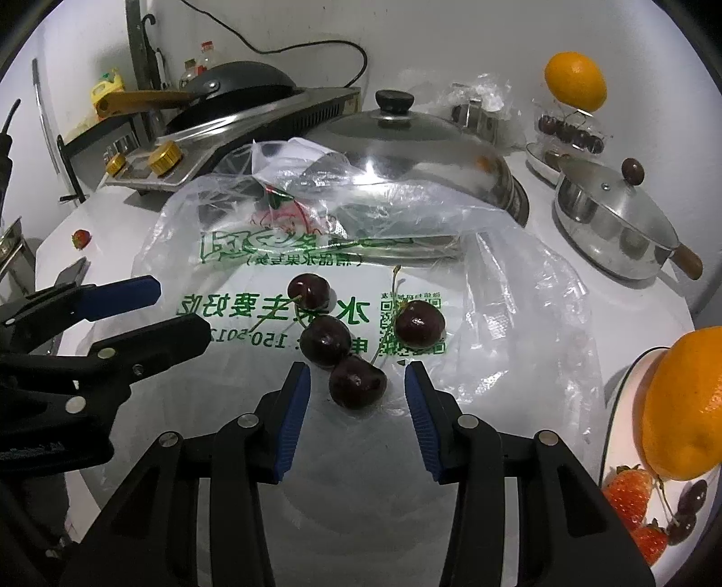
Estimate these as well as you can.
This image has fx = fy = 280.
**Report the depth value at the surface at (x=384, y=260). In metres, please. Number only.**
0.205

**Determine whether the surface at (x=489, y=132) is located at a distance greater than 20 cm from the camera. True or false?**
True.

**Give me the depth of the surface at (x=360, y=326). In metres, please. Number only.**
0.172

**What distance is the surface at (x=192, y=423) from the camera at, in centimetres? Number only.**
12.9

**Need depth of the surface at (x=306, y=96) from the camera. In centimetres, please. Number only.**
33.6

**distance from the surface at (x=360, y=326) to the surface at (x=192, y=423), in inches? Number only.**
4.7

